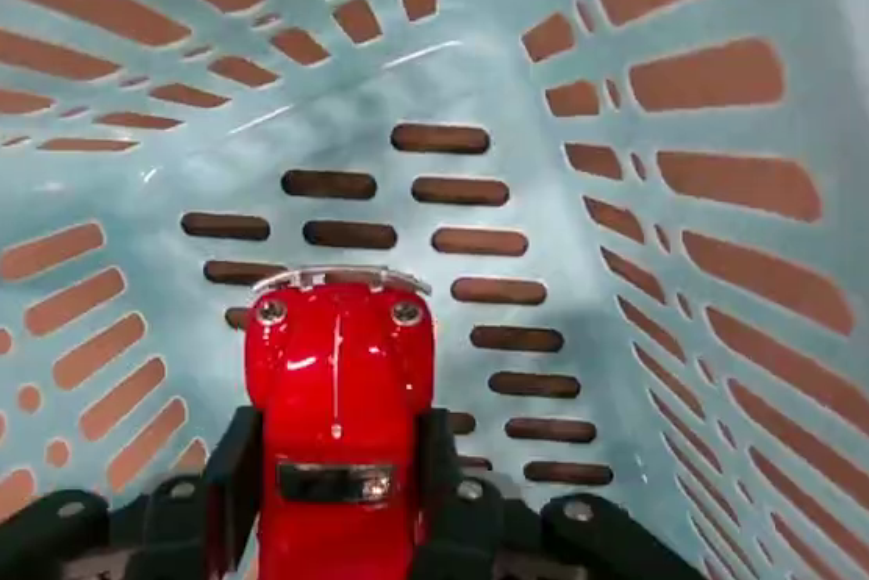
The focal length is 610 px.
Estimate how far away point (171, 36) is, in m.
0.138
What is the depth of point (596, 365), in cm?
24.8
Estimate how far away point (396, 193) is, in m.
0.240
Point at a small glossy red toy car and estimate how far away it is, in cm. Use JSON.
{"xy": [338, 338], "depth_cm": 13.5}
